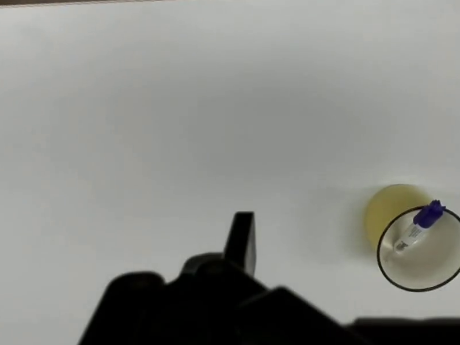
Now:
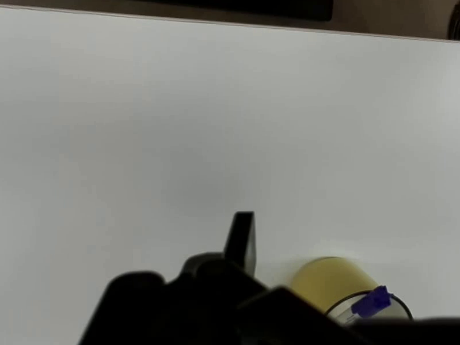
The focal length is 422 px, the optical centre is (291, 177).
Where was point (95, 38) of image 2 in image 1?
[207, 18]
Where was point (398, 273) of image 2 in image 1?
[458, 198]
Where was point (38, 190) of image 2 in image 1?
[175, 135]
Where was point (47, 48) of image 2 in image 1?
[175, 29]
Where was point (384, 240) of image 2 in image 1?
[447, 171]
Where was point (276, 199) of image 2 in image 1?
[350, 137]
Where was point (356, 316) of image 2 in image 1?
[416, 229]
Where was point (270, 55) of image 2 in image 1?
[340, 17]
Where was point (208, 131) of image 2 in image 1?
[293, 84]
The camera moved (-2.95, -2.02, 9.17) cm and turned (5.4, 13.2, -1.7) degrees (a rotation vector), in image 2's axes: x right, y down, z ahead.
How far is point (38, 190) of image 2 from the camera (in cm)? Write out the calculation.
Same point in image 1: (175, 135)
Lens distortion: small
Corrected for the turn = (175, 135) rotated by (-5.4, -13.2, 1.7) degrees = (63, 168)
Parallax in x = 63 - 38 = 25 px
Pixels from centre = 63 - 291 = -228 px
Depth = (focal length * move right - pixels from centre * move ahead) / parallax = (422 * (-2.95) - (-228) * 9.17) / 25 = (-1244.9 - (-2090.76)) / 25 = 845.86 / 25 = 33.8 cm
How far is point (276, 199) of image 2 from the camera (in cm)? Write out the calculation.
Same point in image 1: (350, 137)
Lens distortion: small
Corrected for the turn = (350, 137) rotated by (-5.4, -13.2, 1.7) degrees = (253, 177)
Parallax in x = 253 - 276 = -23 px
Pixels from centre = 253 - 291 = -38 px
Depth = (focal length * move right - pixels from centre * move ahead) / parallax = (422 * (-2.95) - (-38) * 9.17) / (-23) = (-1244.9 - (-348.46)) / (-23) = -896.44 / (-23) = 39.0 cm
